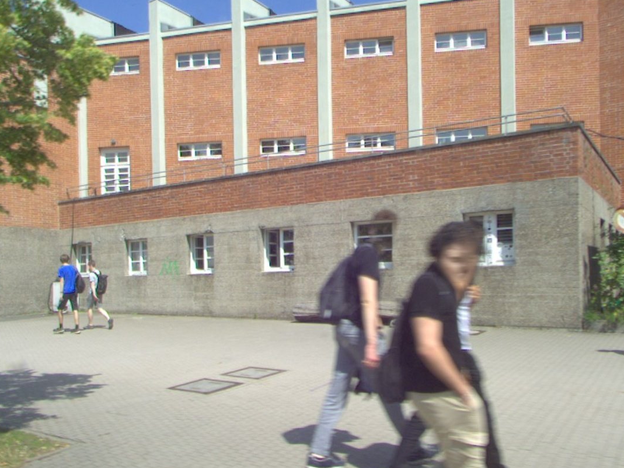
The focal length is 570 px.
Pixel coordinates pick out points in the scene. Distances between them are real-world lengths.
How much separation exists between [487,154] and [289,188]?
548 centimetres

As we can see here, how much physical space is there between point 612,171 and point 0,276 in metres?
20.1

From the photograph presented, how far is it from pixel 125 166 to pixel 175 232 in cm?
598

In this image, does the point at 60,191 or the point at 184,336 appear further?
the point at 60,191

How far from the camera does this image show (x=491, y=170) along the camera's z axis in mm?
13052

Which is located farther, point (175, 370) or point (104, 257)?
point (104, 257)

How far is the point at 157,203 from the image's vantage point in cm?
1890

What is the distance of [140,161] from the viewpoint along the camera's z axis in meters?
22.6

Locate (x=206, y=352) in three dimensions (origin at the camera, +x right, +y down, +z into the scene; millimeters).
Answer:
(-1896, 2047, 10149)

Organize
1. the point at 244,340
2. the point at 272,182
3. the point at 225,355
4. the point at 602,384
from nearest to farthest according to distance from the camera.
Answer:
the point at 602,384, the point at 225,355, the point at 244,340, the point at 272,182

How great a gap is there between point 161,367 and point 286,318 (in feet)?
24.3

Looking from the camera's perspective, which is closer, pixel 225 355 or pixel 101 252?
pixel 225 355

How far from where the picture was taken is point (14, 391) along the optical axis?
716 centimetres

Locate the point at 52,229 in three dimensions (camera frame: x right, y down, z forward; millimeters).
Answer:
(-9752, -161, 21494)

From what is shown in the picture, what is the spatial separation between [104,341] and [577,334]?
9.85 metres

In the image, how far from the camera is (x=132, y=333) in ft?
43.6

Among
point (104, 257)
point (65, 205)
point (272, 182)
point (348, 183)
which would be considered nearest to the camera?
point (348, 183)

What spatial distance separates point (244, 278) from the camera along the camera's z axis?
16787 mm

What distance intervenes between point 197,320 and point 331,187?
520 cm

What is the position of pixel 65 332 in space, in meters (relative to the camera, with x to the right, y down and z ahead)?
(-6.04, 2.32, 13.82)

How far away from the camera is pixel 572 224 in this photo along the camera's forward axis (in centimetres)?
1210

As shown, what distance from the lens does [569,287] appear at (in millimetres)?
12013

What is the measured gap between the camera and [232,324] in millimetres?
14731
